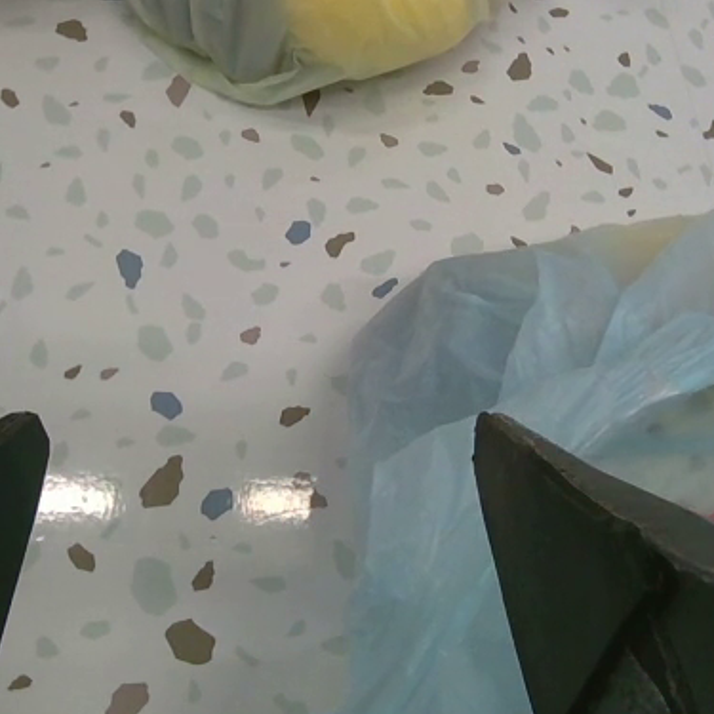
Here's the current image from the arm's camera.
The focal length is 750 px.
fingertip distance (the round yellow fruit at x=376, y=6) ... 269 mm
